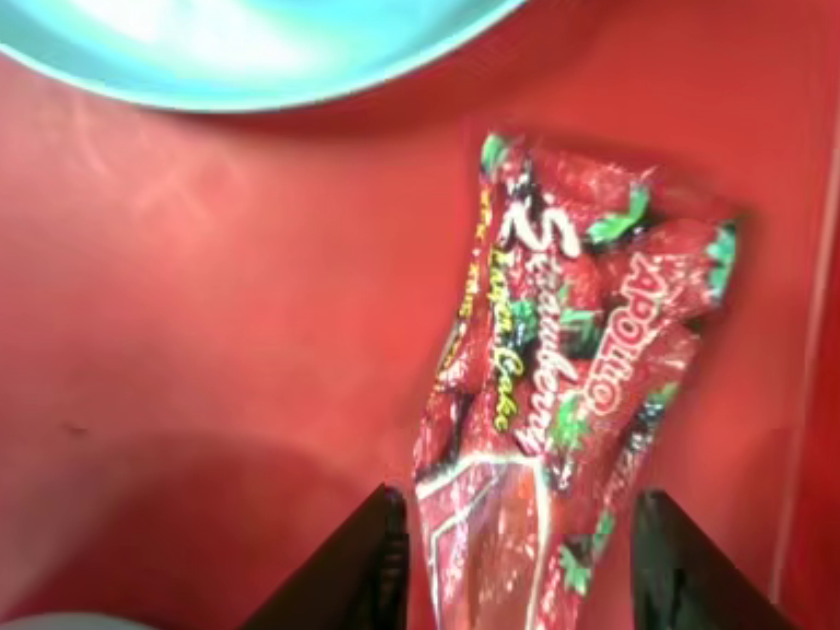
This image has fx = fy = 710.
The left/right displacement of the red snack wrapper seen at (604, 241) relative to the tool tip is 17 millimetres right.
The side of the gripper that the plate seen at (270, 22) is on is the left.
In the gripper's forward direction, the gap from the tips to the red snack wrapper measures 62 millimetres.
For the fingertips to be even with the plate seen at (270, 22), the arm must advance 90 millimetres.
